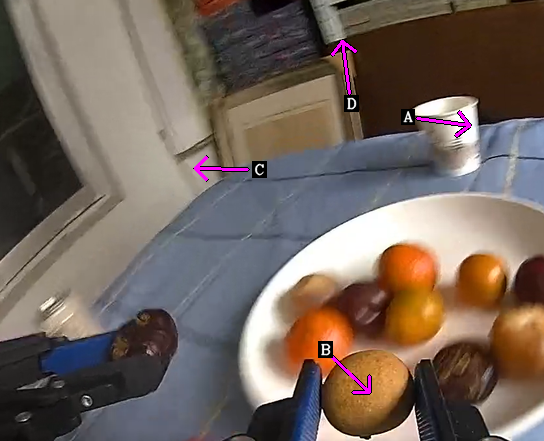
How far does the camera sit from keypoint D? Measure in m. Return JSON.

{"estimate_m": 1.30}

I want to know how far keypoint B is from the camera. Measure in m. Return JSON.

{"estimate_m": 0.10}

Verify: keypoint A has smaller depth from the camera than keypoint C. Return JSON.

{"estimate": true}

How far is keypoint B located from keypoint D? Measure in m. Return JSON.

{"estimate_m": 1.39}

